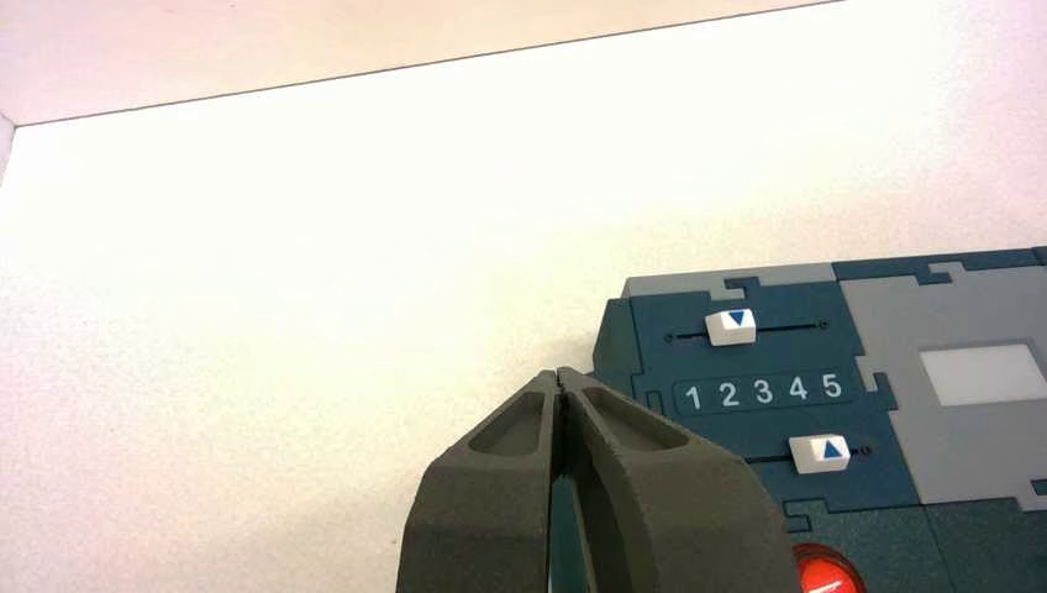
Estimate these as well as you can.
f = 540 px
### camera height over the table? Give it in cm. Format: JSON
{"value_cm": 31.2}

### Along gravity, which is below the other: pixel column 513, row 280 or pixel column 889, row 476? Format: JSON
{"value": "pixel column 513, row 280"}

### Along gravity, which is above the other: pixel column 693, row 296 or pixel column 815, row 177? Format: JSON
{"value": "pixel column 693, row 296"}

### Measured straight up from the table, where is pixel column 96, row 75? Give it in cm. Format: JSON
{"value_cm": 3.0}

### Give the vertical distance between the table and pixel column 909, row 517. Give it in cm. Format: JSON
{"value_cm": 8.6}

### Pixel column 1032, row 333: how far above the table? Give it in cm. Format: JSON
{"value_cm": 8.6}

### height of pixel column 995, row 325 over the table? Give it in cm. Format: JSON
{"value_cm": 8.6}

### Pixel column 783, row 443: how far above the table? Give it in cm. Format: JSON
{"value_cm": 8.7}

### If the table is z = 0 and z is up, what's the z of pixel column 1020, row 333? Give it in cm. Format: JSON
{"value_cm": 8.6}

